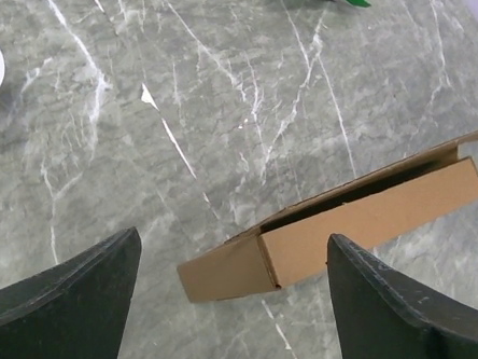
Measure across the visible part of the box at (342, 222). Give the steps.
True size ≈ 23.6 cm
Edges: (185, 290), (475, 166)
Apparent size = √((475 - 185)² + (290 - 166)²) = 315 px
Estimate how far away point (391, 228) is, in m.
0.261
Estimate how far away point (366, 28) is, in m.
0.553
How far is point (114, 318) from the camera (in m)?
0.124
